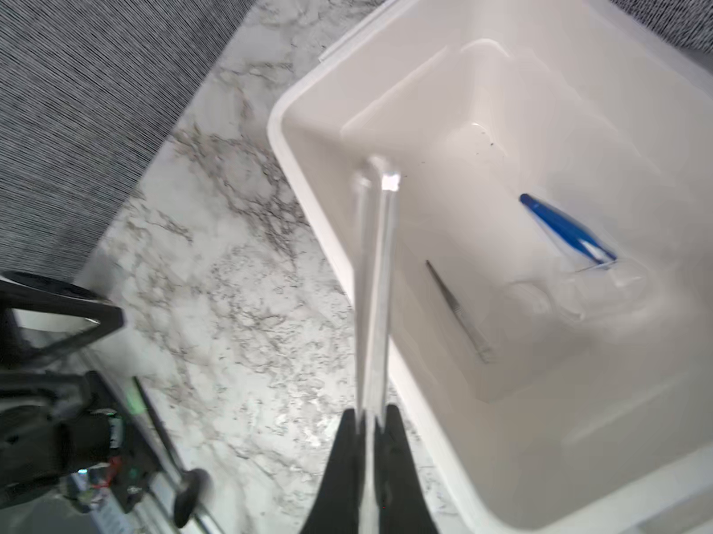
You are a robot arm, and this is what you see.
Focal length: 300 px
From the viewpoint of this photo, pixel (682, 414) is 15.5 cm away.
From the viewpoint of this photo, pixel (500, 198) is 34.2 cm away.
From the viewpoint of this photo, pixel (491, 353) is 31.5 cm away.
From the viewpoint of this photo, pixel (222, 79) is 53.3 cm away.
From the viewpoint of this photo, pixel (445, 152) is 37.2 cm away.
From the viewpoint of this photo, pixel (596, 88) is 20.9 cm away.
